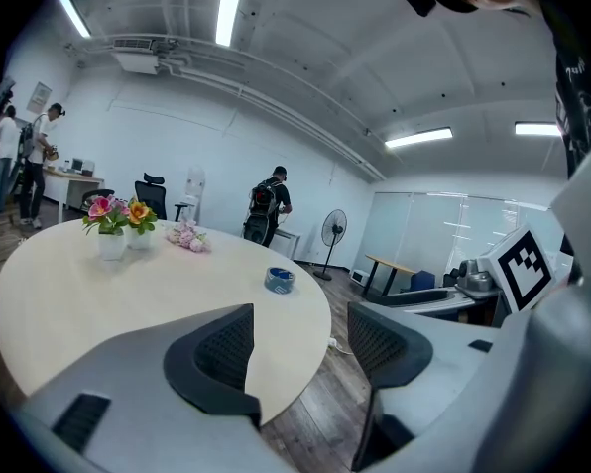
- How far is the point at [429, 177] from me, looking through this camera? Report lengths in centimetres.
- About 259.4 centimetres.
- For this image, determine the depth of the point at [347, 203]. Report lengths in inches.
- About 150.2 inches.
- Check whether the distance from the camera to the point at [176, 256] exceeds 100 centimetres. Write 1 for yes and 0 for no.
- 0
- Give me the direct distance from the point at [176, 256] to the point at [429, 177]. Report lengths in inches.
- About 170.9 inches.
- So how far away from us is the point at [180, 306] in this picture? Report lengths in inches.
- About 9.3 inches.
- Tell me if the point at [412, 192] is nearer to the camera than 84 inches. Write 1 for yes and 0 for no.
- 0
